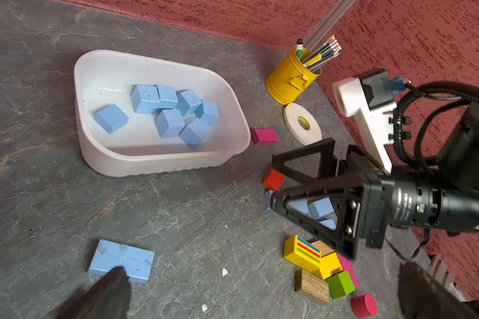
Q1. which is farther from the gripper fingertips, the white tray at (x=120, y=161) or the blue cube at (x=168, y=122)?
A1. blue cube

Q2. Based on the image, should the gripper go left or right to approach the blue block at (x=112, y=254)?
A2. left

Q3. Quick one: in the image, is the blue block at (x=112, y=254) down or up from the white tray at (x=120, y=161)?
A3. down

